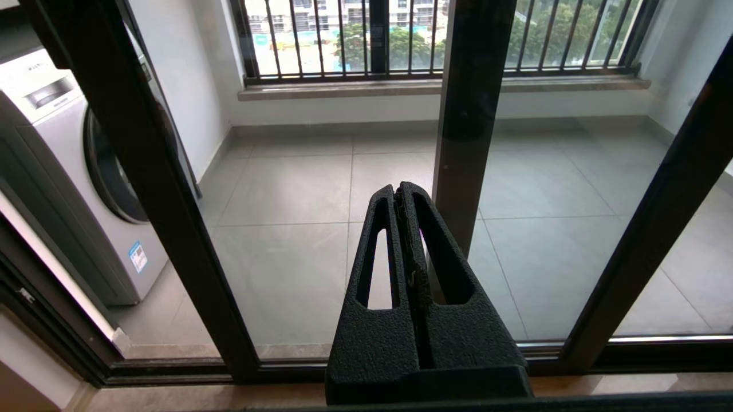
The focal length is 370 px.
Does the camera see the surface at column 95, row 327 at a greater distance than the surface at column 40, row 351? Answer yes or no.
Answer: yes
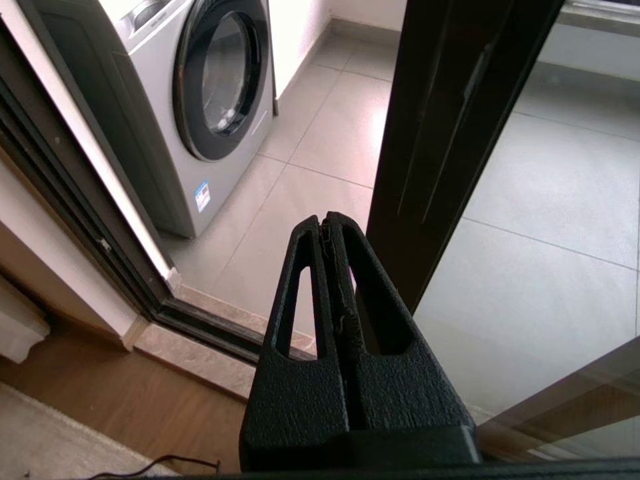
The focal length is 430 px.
Does the camera see the surface at column 330, row 39 at a greater distance than the surface at column 55, row 191? Answer yes or no.
Answer: yes
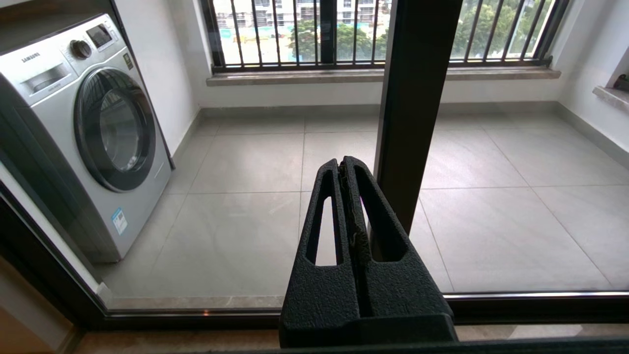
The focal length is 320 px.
Does the camera see the surface at column 112, row 317 at a greater distance than the surface at column 396, row 102? Answer yes or no.
Answer: yes
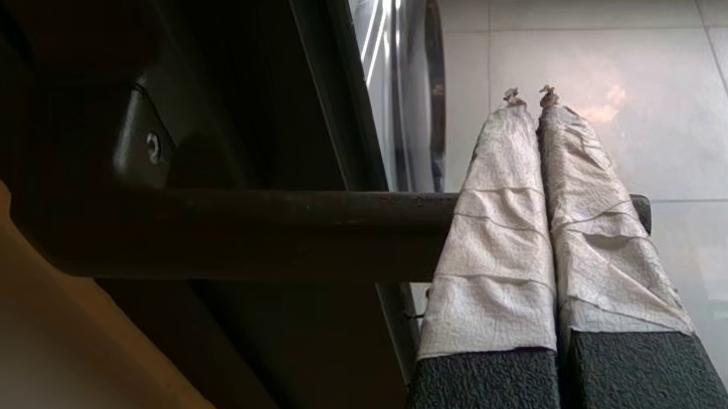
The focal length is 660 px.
Does the camera see the surface at column 641, row 165 at a greater distance than the surface at column 501, row 78? Answer yes or no.
Answer: no
